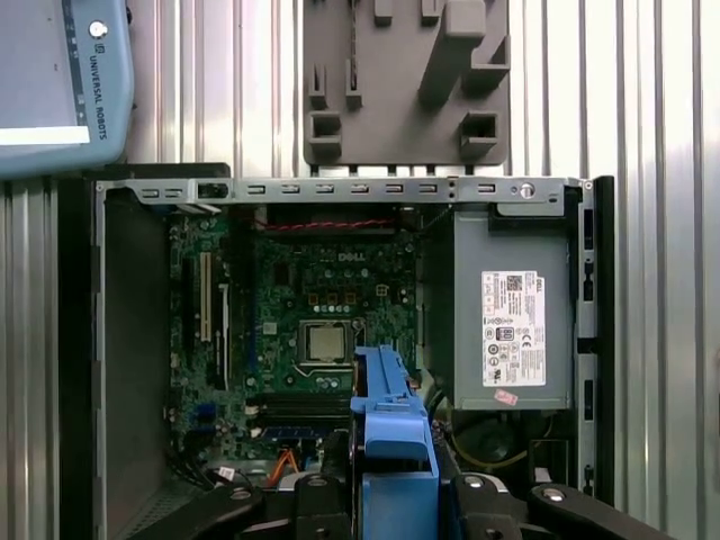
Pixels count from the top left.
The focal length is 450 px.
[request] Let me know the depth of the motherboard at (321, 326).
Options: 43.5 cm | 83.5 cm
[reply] 43.5 cm
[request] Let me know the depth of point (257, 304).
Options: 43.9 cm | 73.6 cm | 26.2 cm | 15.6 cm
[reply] 43.9 cm
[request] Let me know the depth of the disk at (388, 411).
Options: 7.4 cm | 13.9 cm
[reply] 13.9 cm
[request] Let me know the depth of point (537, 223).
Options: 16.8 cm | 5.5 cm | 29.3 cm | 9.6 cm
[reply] 29.3 cm
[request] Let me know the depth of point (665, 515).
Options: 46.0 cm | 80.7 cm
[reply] 46.0 cm
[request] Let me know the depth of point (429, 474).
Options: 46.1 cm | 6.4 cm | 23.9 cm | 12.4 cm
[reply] 12.4 cm
